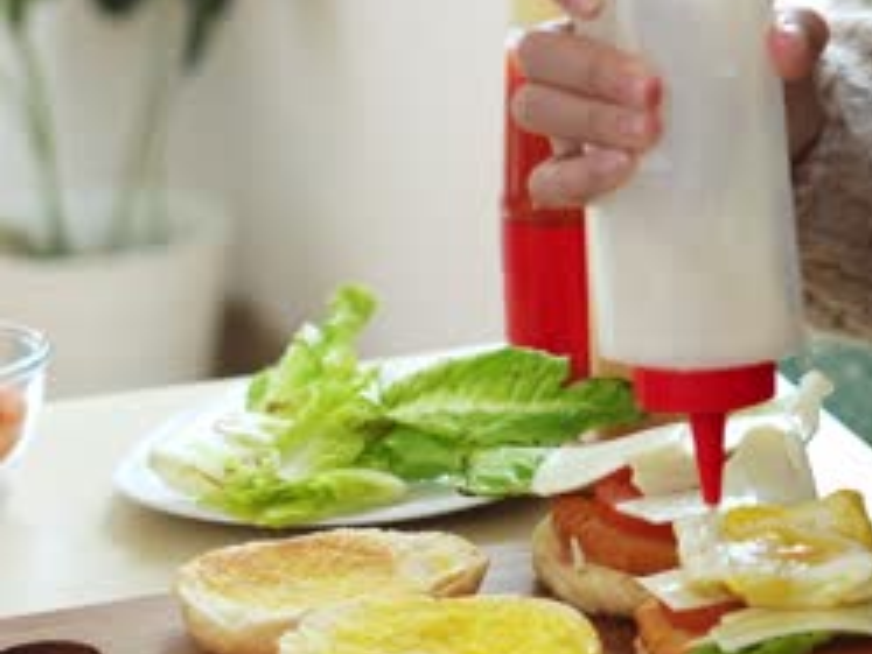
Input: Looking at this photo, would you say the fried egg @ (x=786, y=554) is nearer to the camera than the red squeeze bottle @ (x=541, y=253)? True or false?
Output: true
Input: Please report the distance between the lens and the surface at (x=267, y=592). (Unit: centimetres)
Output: 146.0 centimetres
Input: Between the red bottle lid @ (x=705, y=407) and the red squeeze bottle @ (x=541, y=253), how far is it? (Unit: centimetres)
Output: 33.5 centimetres
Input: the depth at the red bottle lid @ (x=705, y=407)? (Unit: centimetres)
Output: 133.8 centimetres
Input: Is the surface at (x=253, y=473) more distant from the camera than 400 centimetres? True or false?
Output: false
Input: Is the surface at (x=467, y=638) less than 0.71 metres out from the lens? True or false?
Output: false
